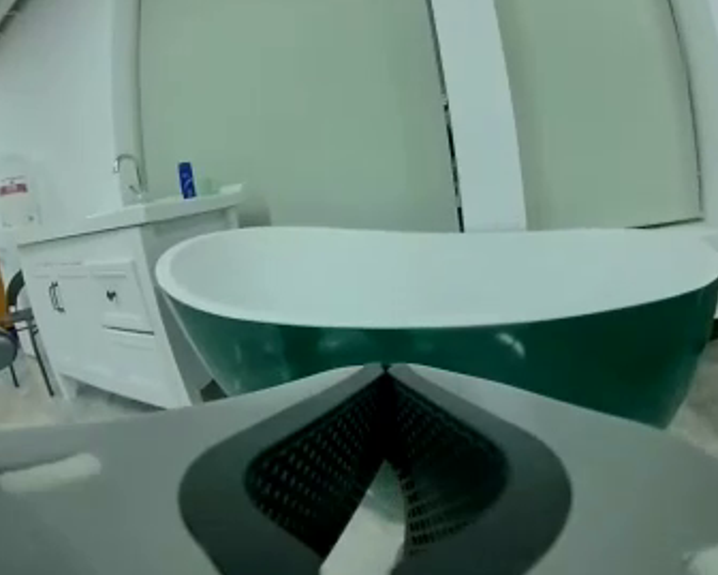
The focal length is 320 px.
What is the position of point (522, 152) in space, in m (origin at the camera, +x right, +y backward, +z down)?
(0.569, -0.968, -0.451)

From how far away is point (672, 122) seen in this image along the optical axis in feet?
2.496

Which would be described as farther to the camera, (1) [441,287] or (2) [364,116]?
(2) [364,116]

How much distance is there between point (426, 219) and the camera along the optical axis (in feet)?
3.849

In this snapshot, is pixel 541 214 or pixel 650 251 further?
pixel 541 214

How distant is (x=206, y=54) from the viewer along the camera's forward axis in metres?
1.187

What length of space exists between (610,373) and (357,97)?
1154 millimetres

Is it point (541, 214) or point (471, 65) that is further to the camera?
point (541, 214)

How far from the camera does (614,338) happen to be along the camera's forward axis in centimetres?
40.4

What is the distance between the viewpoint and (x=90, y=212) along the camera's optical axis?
152.2 cm

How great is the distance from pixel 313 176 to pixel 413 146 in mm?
419

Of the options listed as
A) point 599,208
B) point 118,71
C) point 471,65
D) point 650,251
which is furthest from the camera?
point 118,71

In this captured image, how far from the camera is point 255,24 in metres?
1.081

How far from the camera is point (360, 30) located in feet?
3.242

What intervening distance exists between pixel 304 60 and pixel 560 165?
1075 millimetres

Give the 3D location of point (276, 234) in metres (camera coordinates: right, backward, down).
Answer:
(-0.267, -1.028, -0.166)

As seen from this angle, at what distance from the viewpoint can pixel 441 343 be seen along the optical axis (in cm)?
42.1

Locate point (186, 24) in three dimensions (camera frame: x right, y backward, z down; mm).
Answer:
(-890, -1163, -1218)

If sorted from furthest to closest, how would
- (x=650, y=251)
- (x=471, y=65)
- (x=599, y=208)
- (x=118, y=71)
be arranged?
(x=118, y=71) > (x=599, y=208) > (x=471, y=65) > (x=650, y=251)

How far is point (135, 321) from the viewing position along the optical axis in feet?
2.968

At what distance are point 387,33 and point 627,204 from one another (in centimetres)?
111.5

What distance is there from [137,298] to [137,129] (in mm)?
1128

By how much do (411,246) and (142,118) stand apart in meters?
1.556
